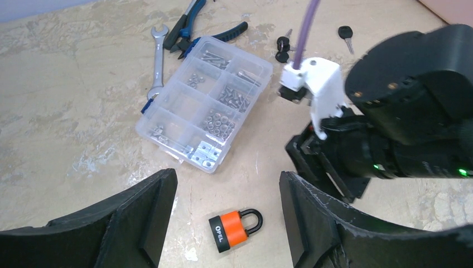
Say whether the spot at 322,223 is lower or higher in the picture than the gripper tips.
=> Lower.
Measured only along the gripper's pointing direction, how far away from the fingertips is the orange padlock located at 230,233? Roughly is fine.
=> Approximately 35 mm.
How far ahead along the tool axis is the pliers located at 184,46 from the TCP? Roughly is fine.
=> Approximately 329 mm.
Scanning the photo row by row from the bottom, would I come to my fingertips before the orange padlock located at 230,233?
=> No.
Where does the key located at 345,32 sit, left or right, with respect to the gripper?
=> Right.
